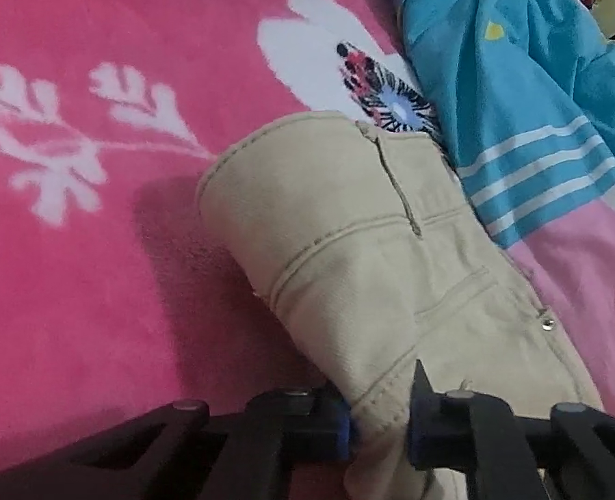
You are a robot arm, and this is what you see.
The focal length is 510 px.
<question>What distance separates the point at (315, 307) from the camera?</question>
<answer>13.3 centimetres</answer>
<question>Can you measure the point at (82, 338) to the point at (581, 61)?</question>
<answer>59.2 centimetres</answer>
<question>how far apart the point at (17, 20) and the point at (315, 307)</question>
<answer>16.7 centimetres</answer>
